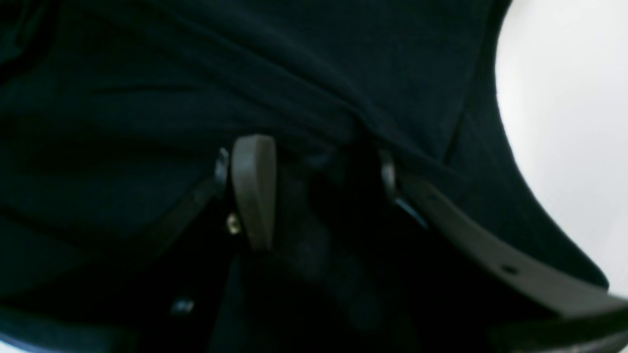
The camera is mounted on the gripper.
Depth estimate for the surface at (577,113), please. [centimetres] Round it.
13 centimetres
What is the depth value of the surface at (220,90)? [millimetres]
119 millimetres
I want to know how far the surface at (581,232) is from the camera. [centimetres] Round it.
12 centimetres
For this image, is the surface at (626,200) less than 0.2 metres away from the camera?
yes
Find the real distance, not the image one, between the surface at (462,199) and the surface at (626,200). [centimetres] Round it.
8 centimetres
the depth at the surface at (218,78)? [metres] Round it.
0.12 metres
